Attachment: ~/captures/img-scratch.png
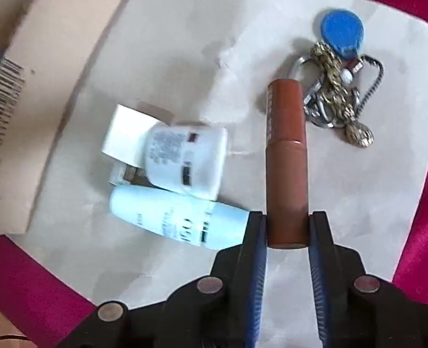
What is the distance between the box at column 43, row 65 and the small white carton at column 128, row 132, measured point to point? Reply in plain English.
Best guess: 6.8 cm.
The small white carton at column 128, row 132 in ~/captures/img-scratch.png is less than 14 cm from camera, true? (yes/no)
no
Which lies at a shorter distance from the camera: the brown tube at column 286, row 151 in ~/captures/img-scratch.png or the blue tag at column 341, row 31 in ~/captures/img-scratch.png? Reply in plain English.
The brown tube is closer.
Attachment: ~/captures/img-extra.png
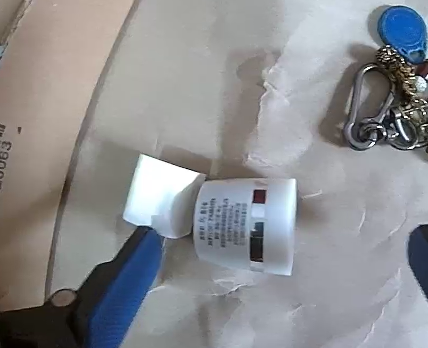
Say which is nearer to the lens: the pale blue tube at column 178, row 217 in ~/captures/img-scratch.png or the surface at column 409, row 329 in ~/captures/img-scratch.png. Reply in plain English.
The surface at column 409, row 329 in ~/captures/img-scratch.png is closer.
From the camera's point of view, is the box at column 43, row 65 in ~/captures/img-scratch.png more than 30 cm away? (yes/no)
no
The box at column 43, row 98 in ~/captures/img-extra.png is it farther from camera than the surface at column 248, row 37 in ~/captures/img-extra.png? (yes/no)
no
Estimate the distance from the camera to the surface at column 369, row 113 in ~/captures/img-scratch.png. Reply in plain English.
It's about 17.3 cm away.
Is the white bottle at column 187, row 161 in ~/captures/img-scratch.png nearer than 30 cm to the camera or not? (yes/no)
yes
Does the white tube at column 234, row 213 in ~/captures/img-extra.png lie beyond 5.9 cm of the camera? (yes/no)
yes
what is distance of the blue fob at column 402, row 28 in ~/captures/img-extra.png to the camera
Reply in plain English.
Its depth is about 13.4 cm.
